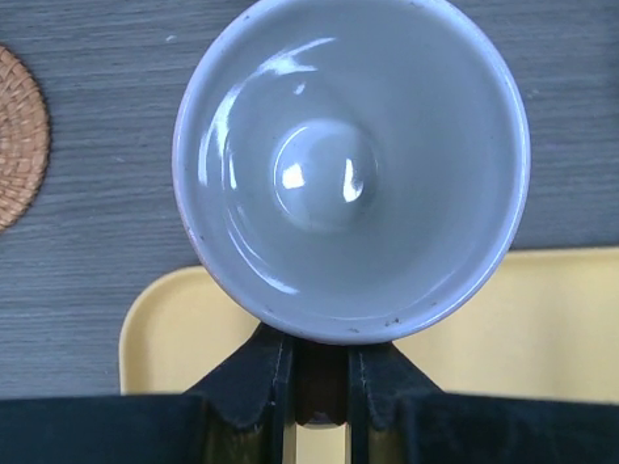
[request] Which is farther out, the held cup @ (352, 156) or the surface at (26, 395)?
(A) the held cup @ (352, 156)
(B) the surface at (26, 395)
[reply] B
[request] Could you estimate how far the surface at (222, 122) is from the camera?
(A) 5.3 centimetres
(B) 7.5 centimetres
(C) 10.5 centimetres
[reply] C
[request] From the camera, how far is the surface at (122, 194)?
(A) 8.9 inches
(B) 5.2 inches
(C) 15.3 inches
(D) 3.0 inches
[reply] A
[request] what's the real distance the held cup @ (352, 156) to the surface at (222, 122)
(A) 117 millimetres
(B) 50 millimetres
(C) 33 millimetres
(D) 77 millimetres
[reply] C
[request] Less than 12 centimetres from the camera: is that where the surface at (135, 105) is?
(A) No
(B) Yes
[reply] A
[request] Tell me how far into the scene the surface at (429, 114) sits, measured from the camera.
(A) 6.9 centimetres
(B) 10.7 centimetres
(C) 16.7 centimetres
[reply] B
